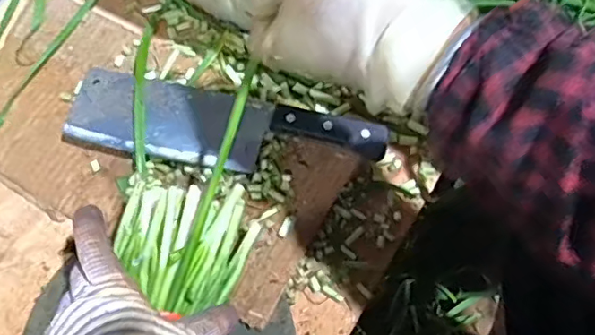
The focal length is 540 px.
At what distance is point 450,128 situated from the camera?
0.899 feet

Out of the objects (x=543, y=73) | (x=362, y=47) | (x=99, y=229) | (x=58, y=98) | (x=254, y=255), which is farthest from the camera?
(x=58, y=98)

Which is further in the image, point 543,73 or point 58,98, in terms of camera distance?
point 58,98

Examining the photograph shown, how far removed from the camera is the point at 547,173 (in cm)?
25.9

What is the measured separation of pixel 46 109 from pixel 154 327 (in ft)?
0.85

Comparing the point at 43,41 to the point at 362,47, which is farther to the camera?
the point at 43,41

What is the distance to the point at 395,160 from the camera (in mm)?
461

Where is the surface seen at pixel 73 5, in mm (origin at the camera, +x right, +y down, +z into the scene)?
(-218, -157, 528)

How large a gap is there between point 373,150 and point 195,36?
20.6cm

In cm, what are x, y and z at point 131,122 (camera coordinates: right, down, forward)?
(-14.2, -3.9, 46.4)

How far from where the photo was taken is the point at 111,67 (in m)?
0.50

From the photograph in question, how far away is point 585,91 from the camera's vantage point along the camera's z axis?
23.6 cm

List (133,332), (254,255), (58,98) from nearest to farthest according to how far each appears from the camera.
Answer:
(133,332)
(254,255)
(58,98)

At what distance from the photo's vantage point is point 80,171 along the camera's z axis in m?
0.47

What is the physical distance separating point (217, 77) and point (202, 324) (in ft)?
0.75

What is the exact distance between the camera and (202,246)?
379 mm

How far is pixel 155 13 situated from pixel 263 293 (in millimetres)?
288

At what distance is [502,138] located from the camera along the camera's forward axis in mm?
251

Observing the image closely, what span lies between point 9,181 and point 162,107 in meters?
0.15

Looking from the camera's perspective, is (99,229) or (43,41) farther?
(43,41)

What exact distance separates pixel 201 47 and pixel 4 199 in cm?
21.8

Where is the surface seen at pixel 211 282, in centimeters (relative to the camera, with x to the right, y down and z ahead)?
(-6.2, 8.3, 39.0)

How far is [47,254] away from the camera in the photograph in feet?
1.48
